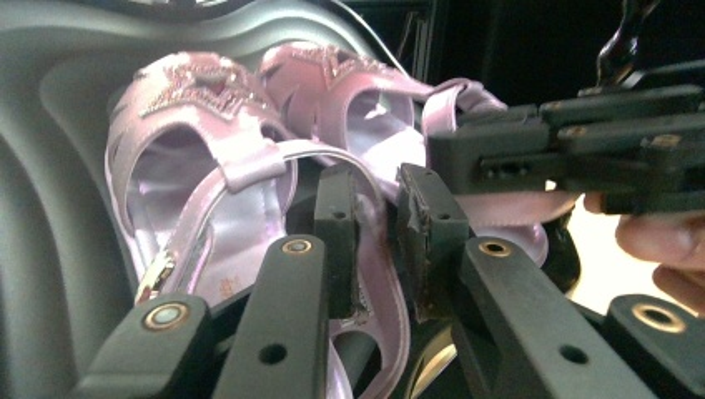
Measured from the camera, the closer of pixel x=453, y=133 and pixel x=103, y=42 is pixel x=453, y=133.
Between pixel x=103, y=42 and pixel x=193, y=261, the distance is 17.4 cm.
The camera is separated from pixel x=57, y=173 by 14.5 cm.
